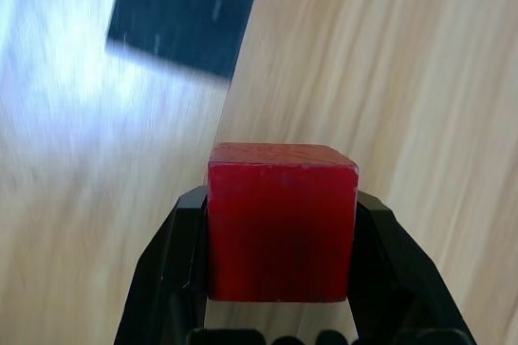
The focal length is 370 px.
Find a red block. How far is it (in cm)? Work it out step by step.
Position in the image: (281, 205)
Opposite edges: (209, 221), (353, 223)
Size in pixels = sqrt((353 - 209)^2 + (223 - 221)^2) = 144 px
True size: about 4.1 cm
Depth = focal length * true size / size in pixels = 370 * 4.1 / 144 = 10.5 cm
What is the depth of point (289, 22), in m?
0.153
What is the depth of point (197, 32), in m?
0.147
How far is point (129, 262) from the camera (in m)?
0.149
